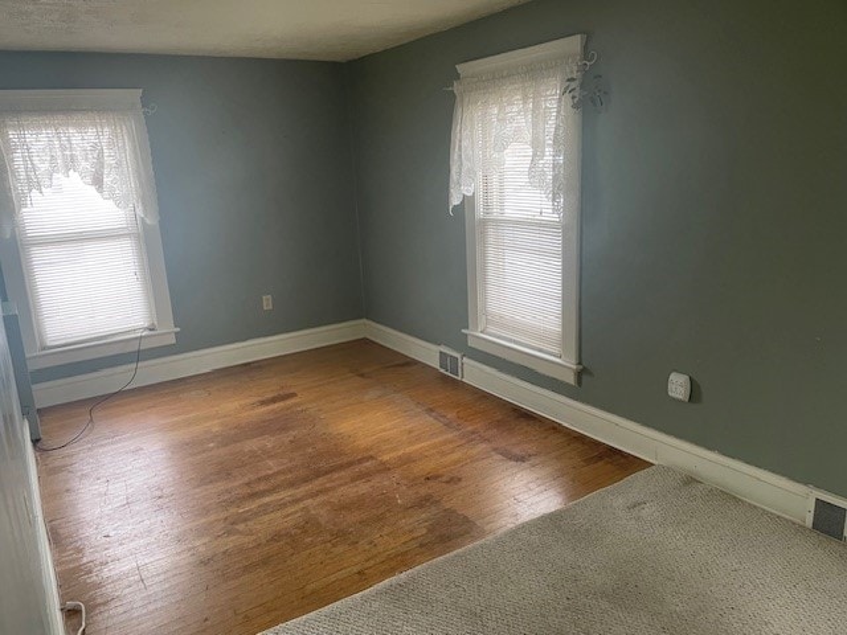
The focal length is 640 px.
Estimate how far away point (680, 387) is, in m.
2.857
